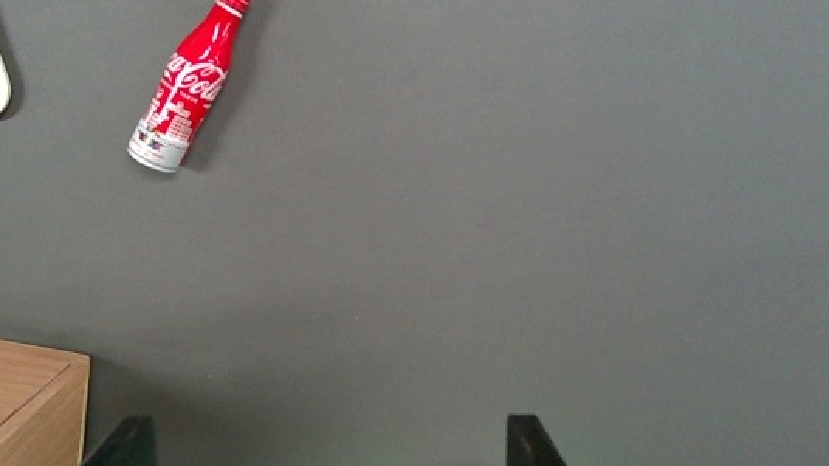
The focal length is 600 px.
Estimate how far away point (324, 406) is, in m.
0.69
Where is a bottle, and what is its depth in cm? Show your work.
Position in the image: (197, 67)
Edge pixels: (167, 63), (218, 89)
Apparent span = √((218 − 167)² + (89 − 63)²) = 57 px
Actual span ≈ 5.1 cm
Depth = focal length × actual span / apparent span = 600 × 5.1 / 57 = 53.7 cm
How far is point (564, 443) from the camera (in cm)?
70.0
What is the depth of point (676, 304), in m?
0.66
